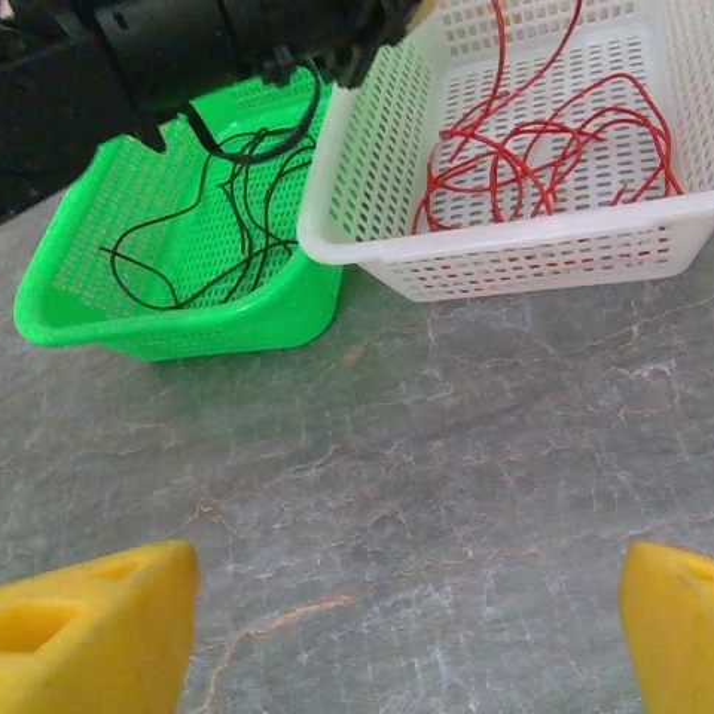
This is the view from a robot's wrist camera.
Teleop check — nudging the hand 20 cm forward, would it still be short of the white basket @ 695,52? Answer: Yes
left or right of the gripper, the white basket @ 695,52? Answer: Right
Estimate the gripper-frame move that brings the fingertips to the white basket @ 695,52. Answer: 19.0 cm to the right, then 8.4 cm up, then 36.3 cm forward
